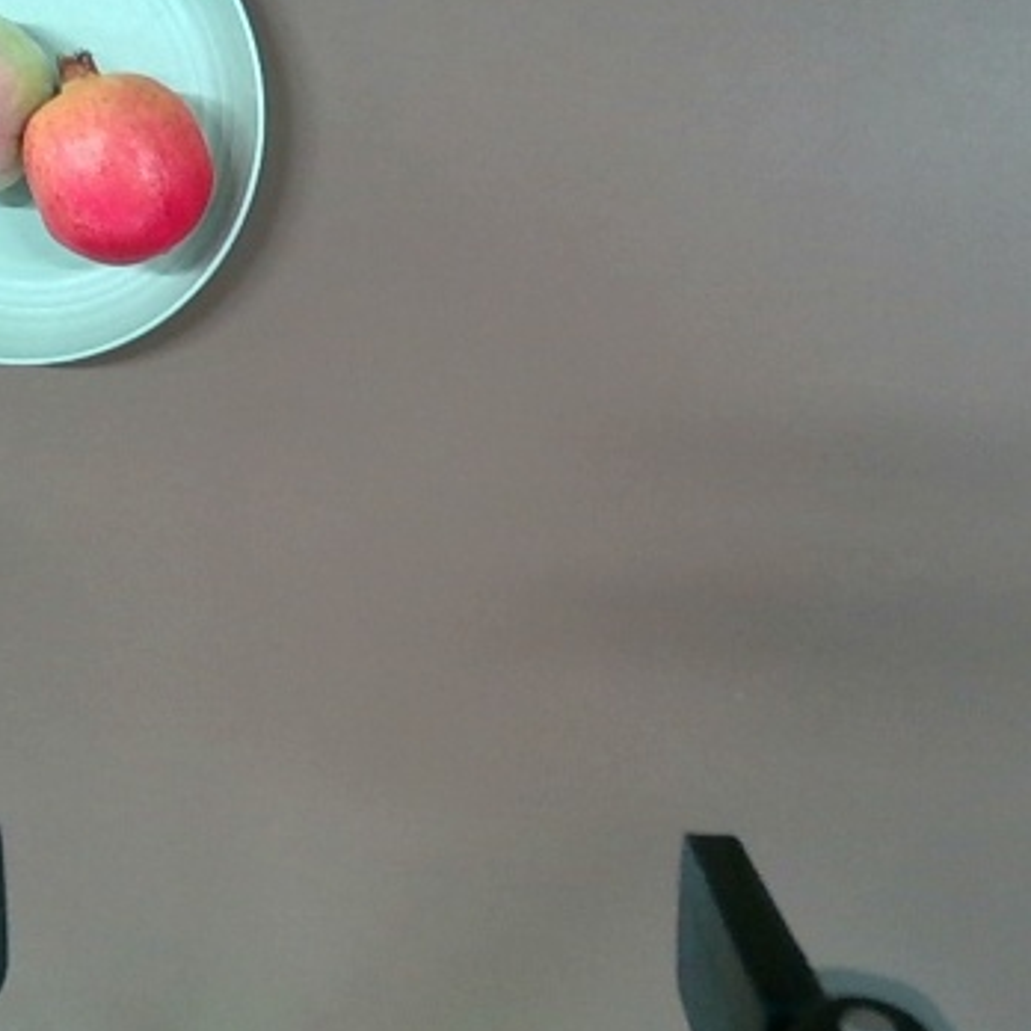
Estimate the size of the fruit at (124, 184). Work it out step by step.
Real size ~ 7.6 cm
Edges: (88, 75), (149, 258)
Size in the image = sqrt((149 - 88)**2 + (258 - 75)**2) = 193 px
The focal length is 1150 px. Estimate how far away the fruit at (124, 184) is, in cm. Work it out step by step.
Depth = focal length * real size / size in the image = 1150 * 7.6 / 193 = 45.3 cm
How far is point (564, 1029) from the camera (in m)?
0.645
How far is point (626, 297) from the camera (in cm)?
54.1
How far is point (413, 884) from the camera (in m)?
0.620
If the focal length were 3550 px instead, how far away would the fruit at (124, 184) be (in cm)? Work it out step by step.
Depth = focal length * real size / size in the image = 3550 * 7.6 / 193 = 139.8 cm
